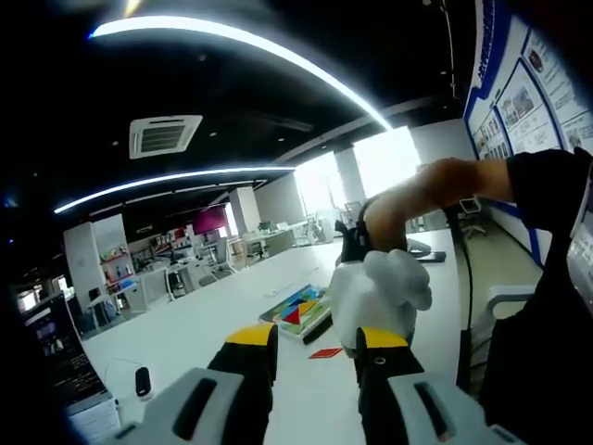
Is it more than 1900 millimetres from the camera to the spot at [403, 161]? Yes
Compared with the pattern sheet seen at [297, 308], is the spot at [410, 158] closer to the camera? No
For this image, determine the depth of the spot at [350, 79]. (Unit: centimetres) 197 centimetres
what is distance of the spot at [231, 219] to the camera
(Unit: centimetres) 541 centimetres
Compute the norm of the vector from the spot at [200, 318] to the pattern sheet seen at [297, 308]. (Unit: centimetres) 39 centimetres
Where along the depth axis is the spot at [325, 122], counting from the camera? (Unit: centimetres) 328 centimetres
